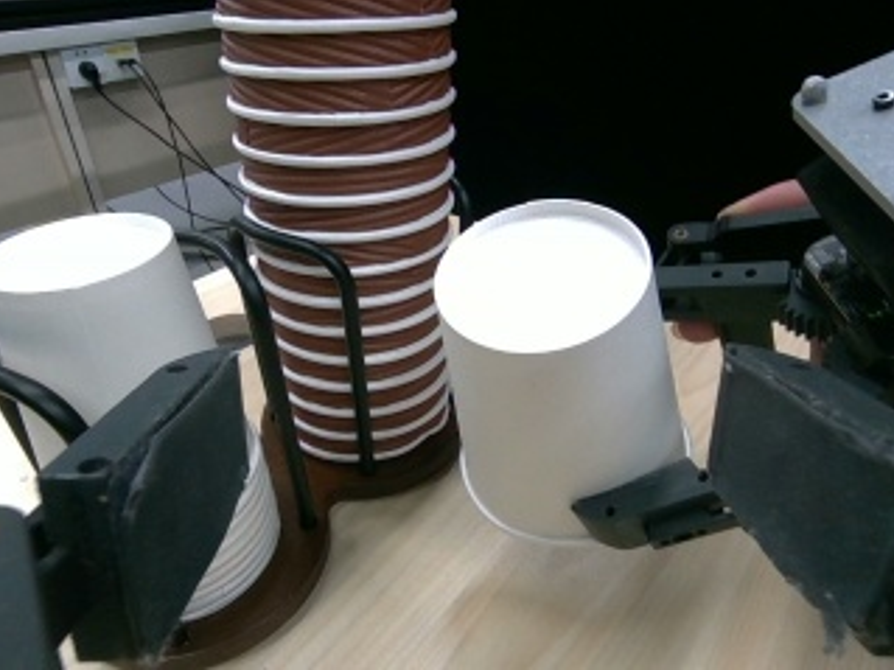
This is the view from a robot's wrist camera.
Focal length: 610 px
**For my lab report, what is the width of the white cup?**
about 6 centimeters

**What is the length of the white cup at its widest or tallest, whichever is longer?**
about 8 centimeters

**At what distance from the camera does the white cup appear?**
about 15 centimeters

